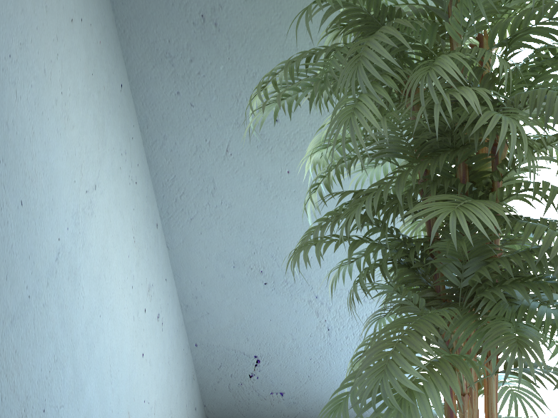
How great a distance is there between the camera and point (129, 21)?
7.18 ft

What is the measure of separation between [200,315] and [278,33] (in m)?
1.39

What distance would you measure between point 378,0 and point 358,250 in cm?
136

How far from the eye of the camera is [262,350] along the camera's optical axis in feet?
10.0

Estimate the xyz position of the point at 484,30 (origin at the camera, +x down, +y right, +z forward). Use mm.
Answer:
(-448, 517, 1587)

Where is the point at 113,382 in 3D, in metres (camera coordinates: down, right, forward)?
(0.56, -0.54, 2.05)

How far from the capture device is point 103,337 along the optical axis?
6.51ft

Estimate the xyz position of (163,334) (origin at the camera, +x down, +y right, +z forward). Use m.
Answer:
(0.52, -0.48, 2.64)

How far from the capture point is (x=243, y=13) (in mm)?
2150

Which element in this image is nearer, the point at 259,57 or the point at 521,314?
the point at 521,314

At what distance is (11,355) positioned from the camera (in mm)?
1436

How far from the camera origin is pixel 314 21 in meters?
2.15

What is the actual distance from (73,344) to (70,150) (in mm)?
539

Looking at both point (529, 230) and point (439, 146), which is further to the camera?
point (439, 146)

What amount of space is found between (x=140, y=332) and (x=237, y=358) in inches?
34.1

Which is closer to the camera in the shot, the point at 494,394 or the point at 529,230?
the point at 529,230

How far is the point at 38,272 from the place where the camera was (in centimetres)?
158

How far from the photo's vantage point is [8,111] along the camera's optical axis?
146 centimetres

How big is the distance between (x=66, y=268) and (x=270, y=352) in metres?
1.52

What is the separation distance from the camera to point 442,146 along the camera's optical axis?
1438 millimetres

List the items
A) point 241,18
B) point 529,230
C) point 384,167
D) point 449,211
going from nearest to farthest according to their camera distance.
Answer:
point 449,211 < point 529,230 < point 384,167 < point 241,18

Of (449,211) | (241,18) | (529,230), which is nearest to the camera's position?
(449,211)

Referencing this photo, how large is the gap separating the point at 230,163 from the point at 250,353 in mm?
1060
